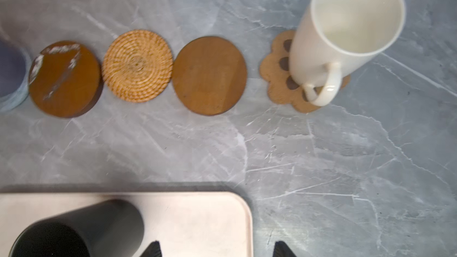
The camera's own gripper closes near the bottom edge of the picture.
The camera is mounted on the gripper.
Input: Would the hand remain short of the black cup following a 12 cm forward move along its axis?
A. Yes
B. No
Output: B
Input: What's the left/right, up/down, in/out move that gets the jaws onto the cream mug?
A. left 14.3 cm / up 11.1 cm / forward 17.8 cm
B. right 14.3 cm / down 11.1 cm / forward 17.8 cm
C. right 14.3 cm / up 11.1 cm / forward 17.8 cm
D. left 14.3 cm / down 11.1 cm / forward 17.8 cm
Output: C
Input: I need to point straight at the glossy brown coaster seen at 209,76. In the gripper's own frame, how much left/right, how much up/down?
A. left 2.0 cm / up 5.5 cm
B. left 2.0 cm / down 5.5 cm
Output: A
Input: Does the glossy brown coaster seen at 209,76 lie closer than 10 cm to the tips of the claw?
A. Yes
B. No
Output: B
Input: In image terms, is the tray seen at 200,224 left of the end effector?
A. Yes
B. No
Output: A
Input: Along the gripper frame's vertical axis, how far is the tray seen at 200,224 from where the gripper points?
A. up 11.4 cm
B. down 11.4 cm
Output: B
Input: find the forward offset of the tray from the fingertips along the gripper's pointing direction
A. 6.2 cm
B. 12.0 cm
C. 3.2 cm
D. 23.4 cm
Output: B
